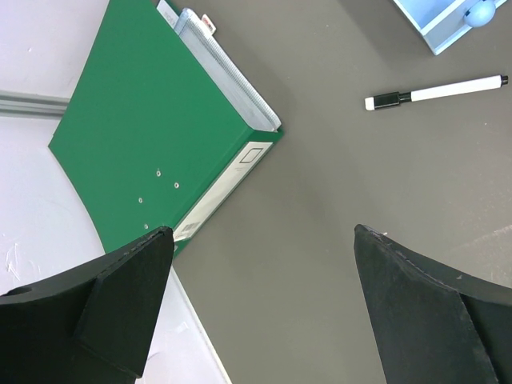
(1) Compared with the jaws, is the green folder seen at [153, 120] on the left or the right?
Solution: left
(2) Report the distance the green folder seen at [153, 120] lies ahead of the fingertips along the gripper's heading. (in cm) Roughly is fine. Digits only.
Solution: 23
